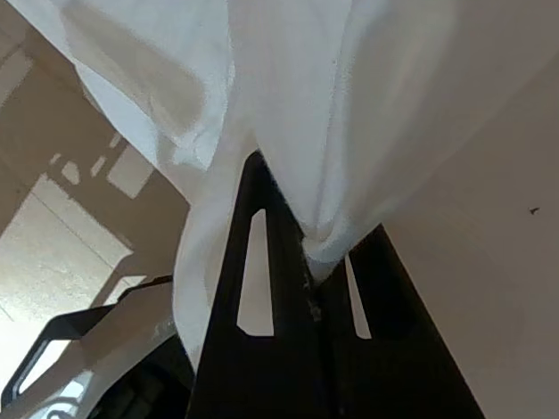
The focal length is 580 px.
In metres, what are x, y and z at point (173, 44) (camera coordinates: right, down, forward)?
(-0.066, -0.102, 0.345)

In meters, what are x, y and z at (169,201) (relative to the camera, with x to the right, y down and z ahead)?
(-0.197, -0.017, 1.016)

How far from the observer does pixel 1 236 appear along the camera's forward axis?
111.6cm

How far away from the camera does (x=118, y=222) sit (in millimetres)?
1038

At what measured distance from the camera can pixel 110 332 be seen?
2.436 feet

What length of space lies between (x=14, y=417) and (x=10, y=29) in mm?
786

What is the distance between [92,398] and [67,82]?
25.31 inches

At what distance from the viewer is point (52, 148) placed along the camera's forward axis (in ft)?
3.591

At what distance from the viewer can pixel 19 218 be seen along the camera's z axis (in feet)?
3.627

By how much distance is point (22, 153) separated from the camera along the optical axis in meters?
1.115

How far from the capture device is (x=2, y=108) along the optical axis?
3.738 ft

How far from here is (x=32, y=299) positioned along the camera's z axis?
3.553 ft

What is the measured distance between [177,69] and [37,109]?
0.880 m

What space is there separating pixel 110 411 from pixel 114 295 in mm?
320

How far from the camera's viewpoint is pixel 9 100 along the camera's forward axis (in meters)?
1.136

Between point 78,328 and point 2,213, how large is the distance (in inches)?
18.20

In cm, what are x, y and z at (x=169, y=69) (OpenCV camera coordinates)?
(-6.9, -8.7, 35.0)
